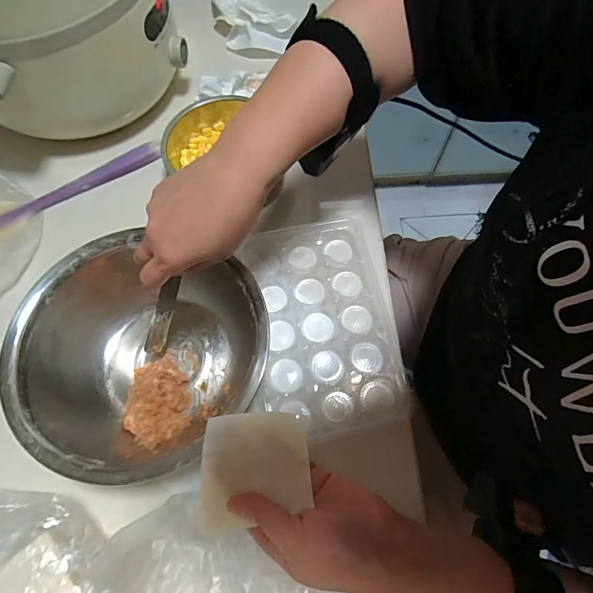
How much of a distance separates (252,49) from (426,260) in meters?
0.394

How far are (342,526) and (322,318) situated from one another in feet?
0.706

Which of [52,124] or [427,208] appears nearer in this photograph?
[52,124]

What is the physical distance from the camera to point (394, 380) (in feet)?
1.322

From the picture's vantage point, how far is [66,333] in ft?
1.278

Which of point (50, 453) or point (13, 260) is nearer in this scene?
point (50, 453)

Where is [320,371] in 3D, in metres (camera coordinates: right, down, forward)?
(0.027, 0.078, 0.410)

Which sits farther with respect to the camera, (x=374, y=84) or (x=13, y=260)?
(x=13, y=260)

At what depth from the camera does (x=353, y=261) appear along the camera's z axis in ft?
1.452

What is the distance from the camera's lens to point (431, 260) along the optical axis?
562mm

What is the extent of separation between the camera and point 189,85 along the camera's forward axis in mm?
565

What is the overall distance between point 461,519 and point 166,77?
63.0 cm

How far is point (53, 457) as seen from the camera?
309 mm

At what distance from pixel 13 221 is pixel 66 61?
19.2 cm

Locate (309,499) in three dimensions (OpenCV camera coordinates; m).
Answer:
(0.010, 0.150, 0.292)

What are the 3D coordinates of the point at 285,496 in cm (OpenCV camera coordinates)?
(-0.7, 14.6, 29.0)

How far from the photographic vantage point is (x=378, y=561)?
24.0 centimetres

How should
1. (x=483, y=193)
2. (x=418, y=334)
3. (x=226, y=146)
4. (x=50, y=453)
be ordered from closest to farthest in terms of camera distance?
1. (x=226, y=146)
2. (x=50, y=453)
3. (x=418, y=334)
4. (x=483, y=193)

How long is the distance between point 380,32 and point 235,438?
30.9cm

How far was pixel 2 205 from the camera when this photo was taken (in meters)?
0.498

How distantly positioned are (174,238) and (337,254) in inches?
8.86

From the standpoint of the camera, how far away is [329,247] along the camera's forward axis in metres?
0.464

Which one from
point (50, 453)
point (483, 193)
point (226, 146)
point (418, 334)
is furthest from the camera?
point (483, 193)
